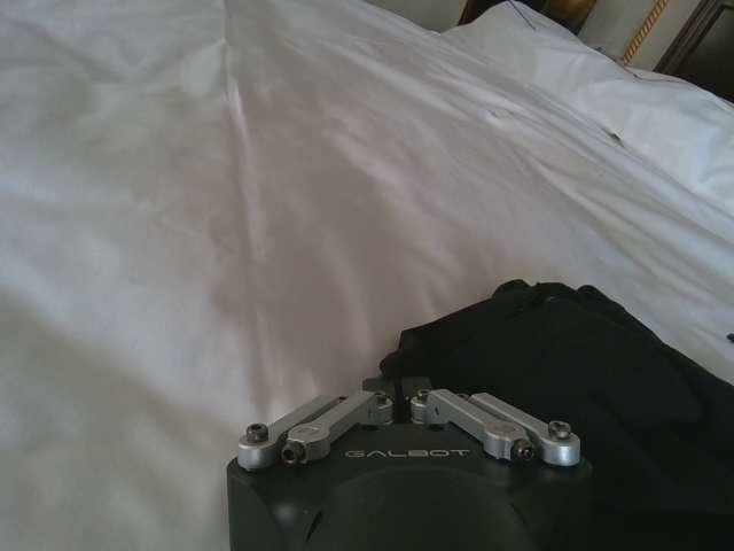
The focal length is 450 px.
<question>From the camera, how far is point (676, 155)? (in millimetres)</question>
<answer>759</answer>
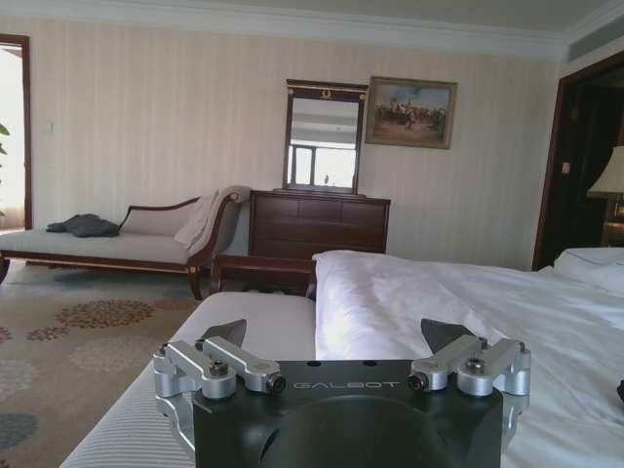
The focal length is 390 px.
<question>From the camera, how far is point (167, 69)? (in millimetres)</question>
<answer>3409</answer>
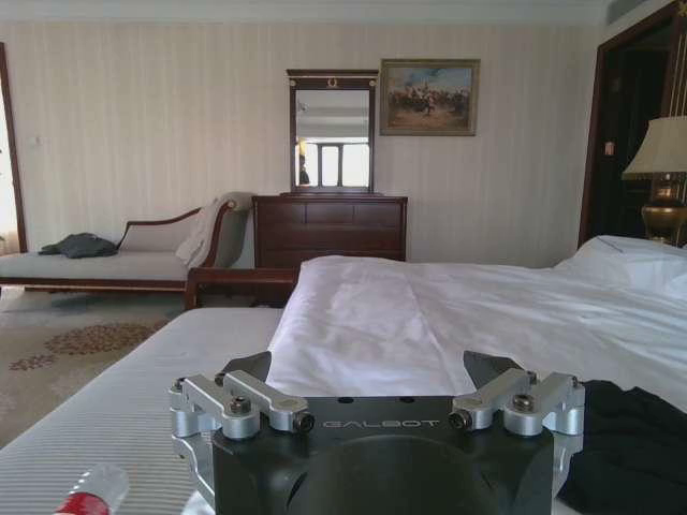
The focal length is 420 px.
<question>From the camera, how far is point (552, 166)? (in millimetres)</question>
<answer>3513</answer>
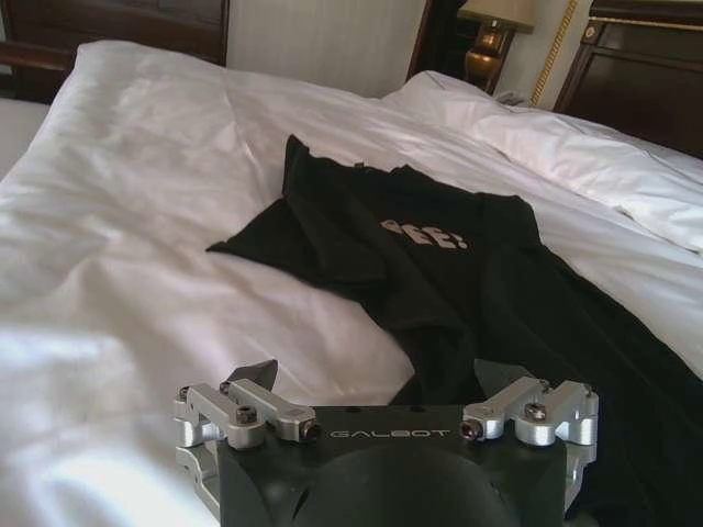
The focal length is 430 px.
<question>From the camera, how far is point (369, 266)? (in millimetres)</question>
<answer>416</answer>
